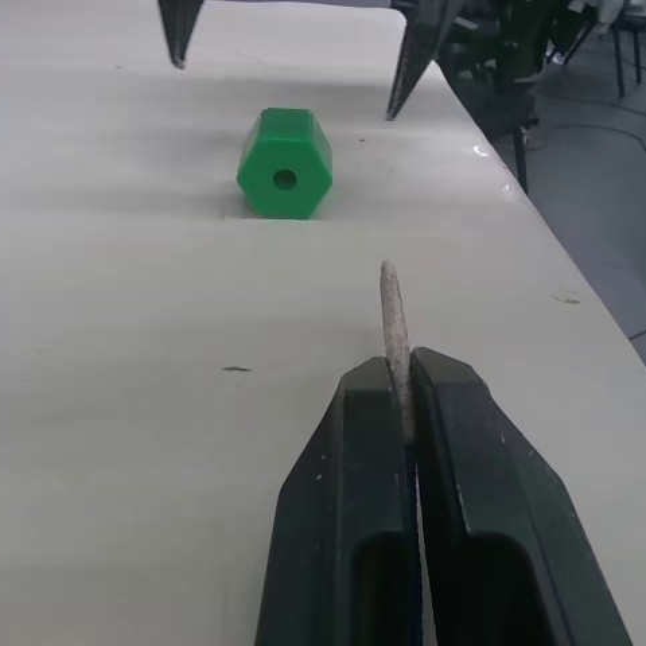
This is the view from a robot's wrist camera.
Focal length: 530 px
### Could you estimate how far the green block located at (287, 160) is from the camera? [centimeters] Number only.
16.7

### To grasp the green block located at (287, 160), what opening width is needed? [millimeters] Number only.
29

